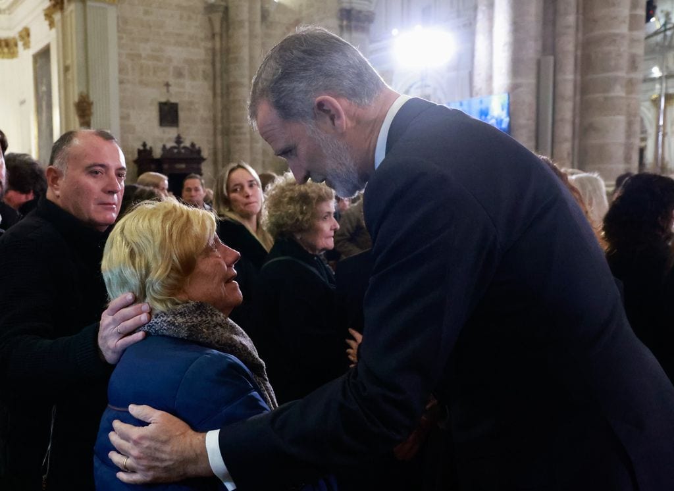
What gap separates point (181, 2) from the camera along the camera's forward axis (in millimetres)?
14258

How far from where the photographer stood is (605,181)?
9.20 metres

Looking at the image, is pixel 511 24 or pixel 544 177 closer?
pixel 544 177

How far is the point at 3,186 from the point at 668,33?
2533cm

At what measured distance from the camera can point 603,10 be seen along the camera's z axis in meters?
8.72

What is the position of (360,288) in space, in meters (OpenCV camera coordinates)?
(0.12, 0.21, 3.20)

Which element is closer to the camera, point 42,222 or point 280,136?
point 280,136

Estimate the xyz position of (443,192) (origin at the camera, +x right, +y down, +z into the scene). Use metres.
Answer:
(0.23, -0.11, 1.36)

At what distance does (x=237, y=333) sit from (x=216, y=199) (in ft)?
10.3

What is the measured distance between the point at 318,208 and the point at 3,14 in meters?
19.3

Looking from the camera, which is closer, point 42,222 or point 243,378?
point 243,378

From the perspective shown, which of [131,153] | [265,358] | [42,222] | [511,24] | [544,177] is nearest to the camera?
[544,177]

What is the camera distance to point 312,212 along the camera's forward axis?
3.55 metres

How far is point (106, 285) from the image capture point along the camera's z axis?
1.93m

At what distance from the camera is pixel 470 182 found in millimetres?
1386

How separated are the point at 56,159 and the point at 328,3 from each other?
1383 cm

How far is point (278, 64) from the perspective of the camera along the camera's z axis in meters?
1.67

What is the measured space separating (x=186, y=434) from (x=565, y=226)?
1.01 m

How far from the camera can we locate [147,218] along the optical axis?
6.11ft

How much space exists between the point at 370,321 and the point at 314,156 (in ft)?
1.75

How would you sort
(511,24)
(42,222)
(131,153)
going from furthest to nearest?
(131,153)
(511,24)
(42,222)

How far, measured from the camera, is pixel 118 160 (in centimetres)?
281

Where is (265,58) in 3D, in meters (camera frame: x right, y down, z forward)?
(-0.19, -0.51, 1.74)
